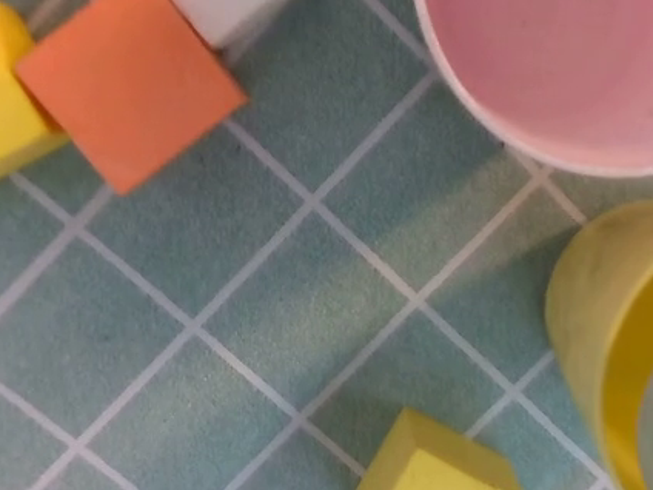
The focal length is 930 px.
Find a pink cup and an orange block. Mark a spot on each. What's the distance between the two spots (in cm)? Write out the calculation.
Pink cup: pixel (602, 74), depth ≈ 24.4 cm
Orange block: pixel (123, 76), depth ≈ 20.5 cm
Gap in the image plane ≈ 11.2 cm
Depth gap = 24.4 - 20.5 = 3.9 cm
Straight-line distance = sqrt(gap in the image plane^2 + depth gap^2) = sqrt(11.2^2 + 3.9^2) = 11.9 cm
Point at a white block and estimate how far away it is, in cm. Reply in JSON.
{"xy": [230, 6], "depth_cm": 21.1}
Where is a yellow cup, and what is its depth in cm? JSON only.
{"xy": [650, 264], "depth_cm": 18.0}
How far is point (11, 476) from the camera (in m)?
0.261
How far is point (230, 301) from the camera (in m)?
0.255
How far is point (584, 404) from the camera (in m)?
0.207
